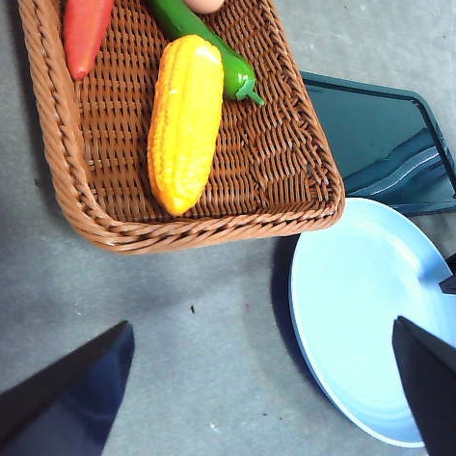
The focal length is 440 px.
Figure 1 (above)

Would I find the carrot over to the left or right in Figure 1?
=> Left
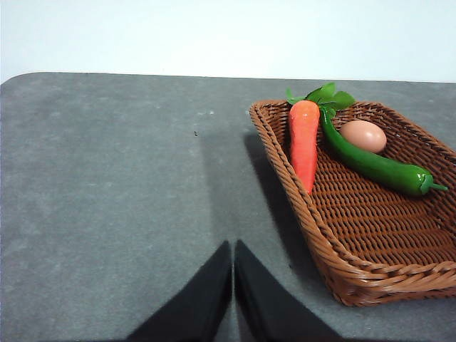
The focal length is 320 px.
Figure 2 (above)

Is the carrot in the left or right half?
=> Right
